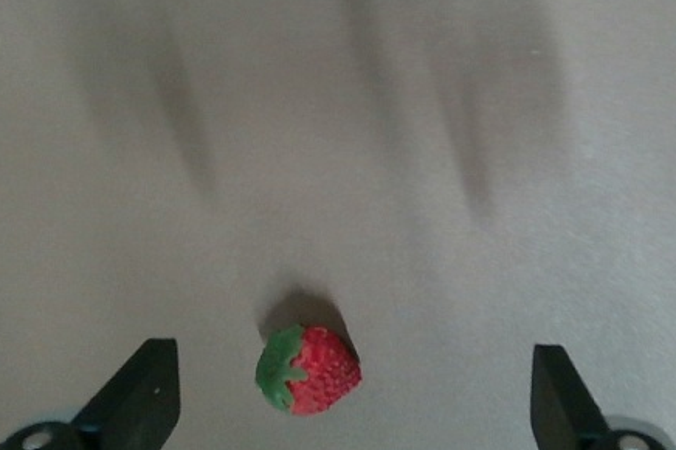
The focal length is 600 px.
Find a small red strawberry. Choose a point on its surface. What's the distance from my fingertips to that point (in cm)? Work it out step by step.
Where the fingertips would meet: pixel (356, 378), depth: about 16.4 cm
Small red strawberry: pixel (307, 370), depth: about 20.1 cm
Ahead = object depth - fingertip depth = 20.1 - 16.4 = 3.7 cm
Right of the fingertips: about -1.9 cm
Down from the fingertips: about 1.1 cm
Straight-line distance = sqrt(ahead^2 + right^2 + down^2) = sqrt(3.7^2 + (-1.9)^2 + 1.1^2) = 4.3 cm
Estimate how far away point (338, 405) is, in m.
0.233
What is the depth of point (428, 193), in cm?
20.6
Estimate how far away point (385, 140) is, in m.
0.202
